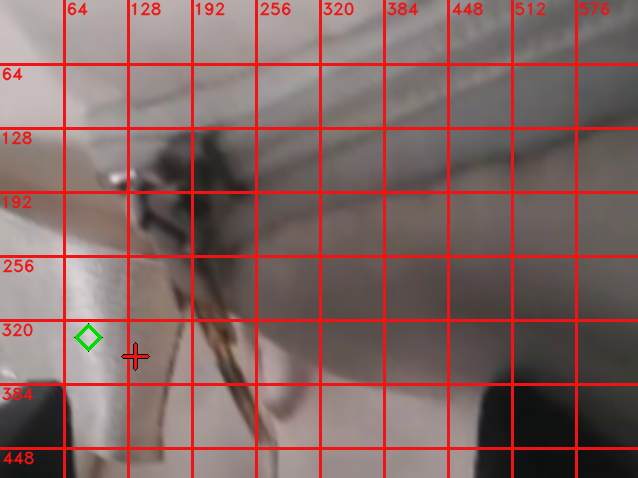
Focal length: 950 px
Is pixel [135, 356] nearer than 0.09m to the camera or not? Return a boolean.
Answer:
False
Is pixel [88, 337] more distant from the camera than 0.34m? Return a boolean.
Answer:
False
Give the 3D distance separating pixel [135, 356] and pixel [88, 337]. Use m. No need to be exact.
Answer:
0.01
